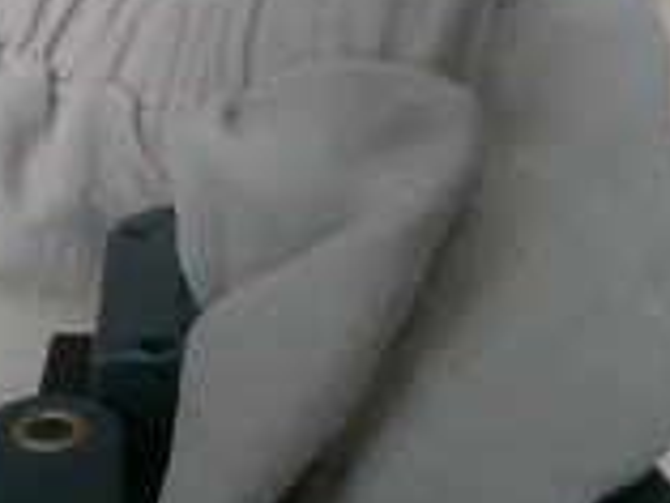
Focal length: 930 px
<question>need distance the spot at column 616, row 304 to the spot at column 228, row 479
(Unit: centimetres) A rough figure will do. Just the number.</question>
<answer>3</answer>
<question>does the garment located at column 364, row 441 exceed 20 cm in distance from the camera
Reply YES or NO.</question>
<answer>NO</answer>
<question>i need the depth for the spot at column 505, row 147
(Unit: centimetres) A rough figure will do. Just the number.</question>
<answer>7</answer>
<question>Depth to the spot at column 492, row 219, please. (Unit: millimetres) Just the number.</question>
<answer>70</answer>
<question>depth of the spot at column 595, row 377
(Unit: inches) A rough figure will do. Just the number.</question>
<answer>3</answer>
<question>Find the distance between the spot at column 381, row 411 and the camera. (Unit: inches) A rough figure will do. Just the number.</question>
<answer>3</answer>
